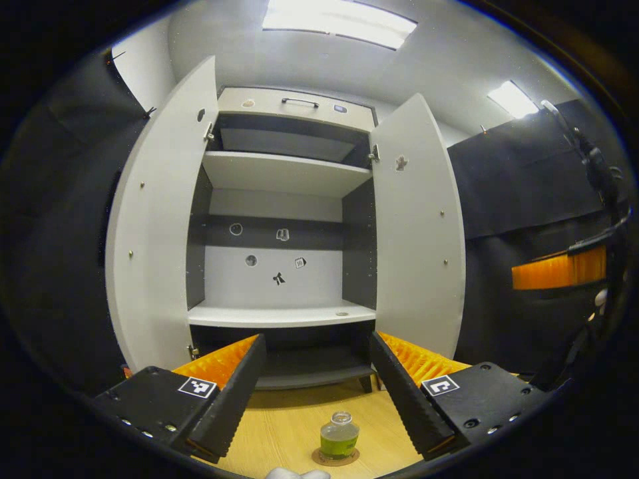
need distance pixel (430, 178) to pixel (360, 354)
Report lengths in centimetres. 56.6 centimetres or so.
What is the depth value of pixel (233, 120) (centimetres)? Somewhere near 46.9 centimetres.
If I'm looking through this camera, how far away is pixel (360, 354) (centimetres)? 54.7 centimetres, roughly.
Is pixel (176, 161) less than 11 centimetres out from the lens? No
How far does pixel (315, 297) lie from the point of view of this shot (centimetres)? 69.3 centimetres or so.
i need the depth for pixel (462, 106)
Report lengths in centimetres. It's roughly 156.1 centimetres from the lens.
